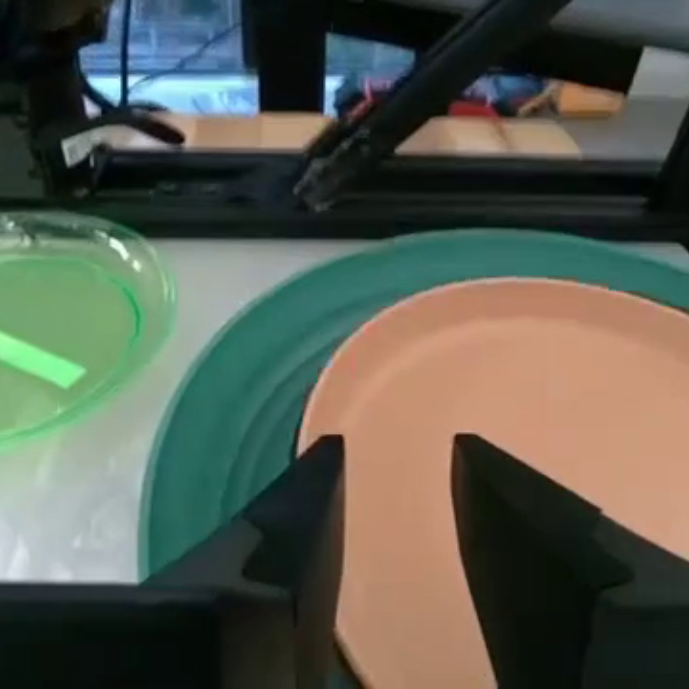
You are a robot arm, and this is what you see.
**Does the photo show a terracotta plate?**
yes

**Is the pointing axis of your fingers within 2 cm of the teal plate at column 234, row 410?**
no

